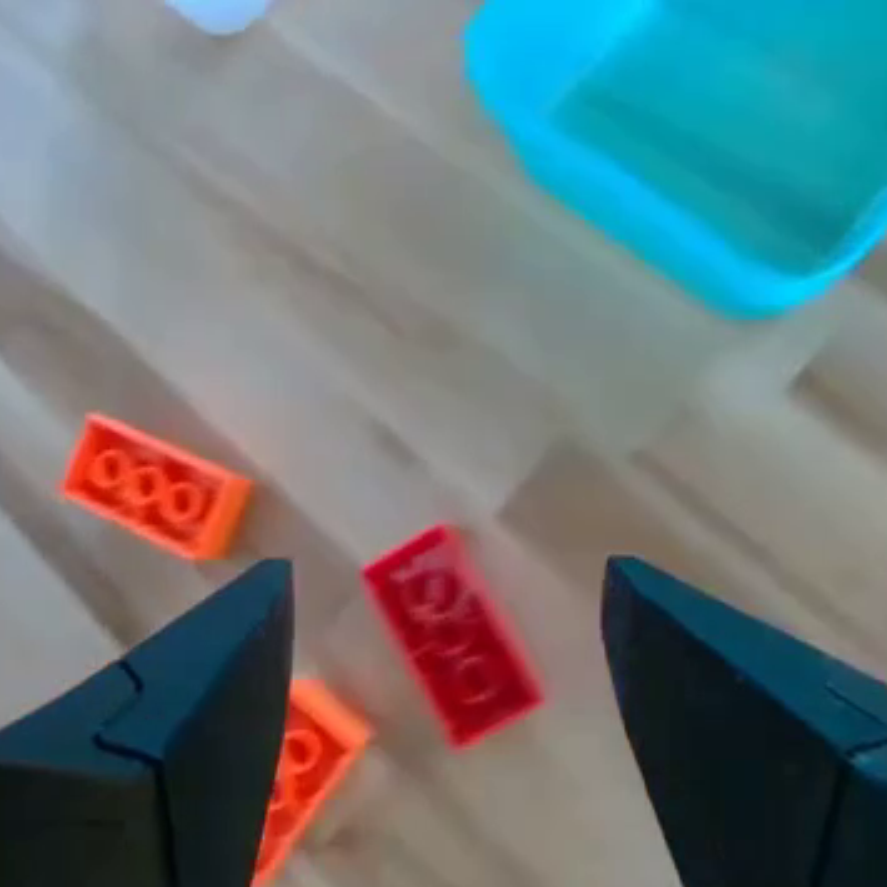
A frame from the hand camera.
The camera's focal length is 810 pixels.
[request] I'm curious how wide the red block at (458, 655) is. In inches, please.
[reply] 1.3
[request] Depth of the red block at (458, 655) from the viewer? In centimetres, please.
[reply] 25.7
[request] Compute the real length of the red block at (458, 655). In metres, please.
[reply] 0.064
